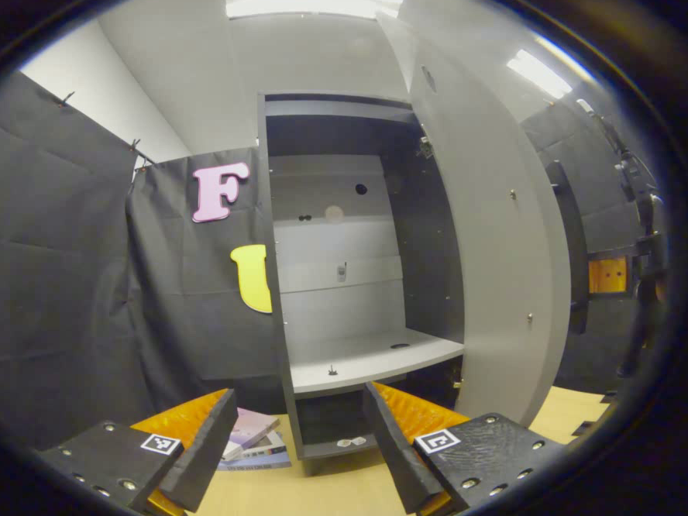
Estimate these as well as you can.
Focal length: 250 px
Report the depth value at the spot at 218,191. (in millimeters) Maybe 1044 millimeters.
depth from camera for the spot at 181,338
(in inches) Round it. 31 inches from the camera.
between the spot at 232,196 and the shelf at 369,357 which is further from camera The spot at 232,196 is the farther one.
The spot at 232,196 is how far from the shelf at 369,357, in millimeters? About 997 millimeters, straight-line.
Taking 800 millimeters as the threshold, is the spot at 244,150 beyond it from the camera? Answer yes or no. yes
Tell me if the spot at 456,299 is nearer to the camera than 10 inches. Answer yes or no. no
